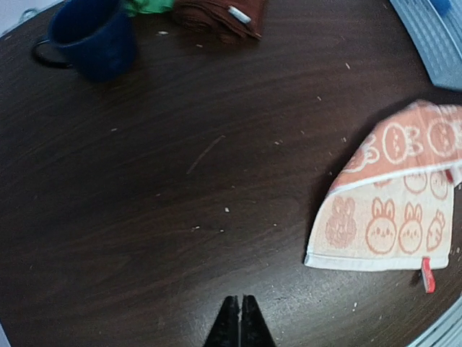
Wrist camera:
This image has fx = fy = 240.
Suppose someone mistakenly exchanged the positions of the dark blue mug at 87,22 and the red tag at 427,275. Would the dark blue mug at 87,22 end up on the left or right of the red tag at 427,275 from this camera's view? right
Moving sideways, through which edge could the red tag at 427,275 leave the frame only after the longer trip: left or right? left
